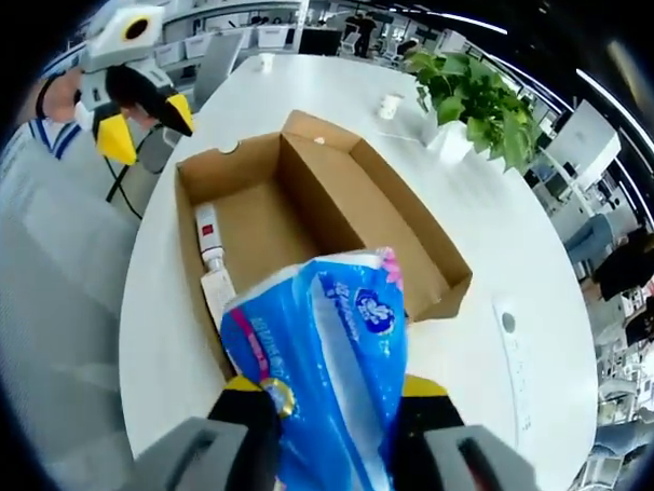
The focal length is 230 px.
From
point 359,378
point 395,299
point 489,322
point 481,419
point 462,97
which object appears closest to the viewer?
point 359,378

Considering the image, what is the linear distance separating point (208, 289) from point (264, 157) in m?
0.21

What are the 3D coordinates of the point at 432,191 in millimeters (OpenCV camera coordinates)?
(214, -115, 425)

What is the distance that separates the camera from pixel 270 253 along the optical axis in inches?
11.09

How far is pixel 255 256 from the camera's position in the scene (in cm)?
27.5

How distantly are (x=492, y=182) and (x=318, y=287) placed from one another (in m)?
0.70

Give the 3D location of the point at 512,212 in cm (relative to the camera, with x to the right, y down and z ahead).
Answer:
(51.6, -10.9, 48.1)

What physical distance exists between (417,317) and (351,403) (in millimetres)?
135

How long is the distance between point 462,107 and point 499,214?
28.4 centimetres

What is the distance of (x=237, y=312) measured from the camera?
0.09m

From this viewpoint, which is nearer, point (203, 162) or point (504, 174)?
point (203, 162)

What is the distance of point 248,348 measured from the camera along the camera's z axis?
81mm

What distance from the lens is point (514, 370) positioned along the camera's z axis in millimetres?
240

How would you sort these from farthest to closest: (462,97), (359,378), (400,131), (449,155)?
(400,131), (449,155), (462,97), (359,378)

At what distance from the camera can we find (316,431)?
0.06 meters

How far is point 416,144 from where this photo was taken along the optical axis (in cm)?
53.0

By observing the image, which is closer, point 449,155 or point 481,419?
point 481,419

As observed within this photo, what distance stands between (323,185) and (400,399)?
21.7cm

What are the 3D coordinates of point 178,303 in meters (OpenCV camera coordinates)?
(-0.182, 0.066, 0.228)

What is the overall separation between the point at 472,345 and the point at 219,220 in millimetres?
406

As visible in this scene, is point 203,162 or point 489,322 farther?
point 489,322

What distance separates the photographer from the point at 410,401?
67 millimetres

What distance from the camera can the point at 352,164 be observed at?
360mm
